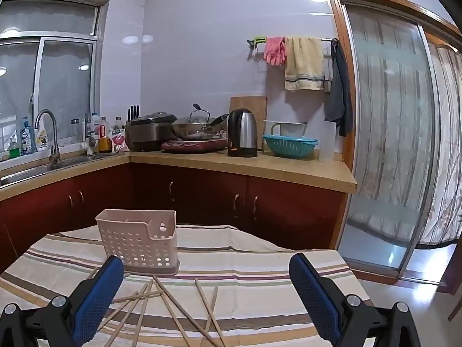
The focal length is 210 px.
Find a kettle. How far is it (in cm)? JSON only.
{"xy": [241, 121], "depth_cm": 86.9}
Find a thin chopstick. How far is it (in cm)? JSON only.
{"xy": [160, 285], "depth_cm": 42.4}
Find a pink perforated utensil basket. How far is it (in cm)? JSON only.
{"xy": [141, 238], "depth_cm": 42.4}
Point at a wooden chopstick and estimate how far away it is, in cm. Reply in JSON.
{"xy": [210, 311], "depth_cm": 36.1}
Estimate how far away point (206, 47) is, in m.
1.212
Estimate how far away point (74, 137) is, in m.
1.334
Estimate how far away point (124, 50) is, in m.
1.389
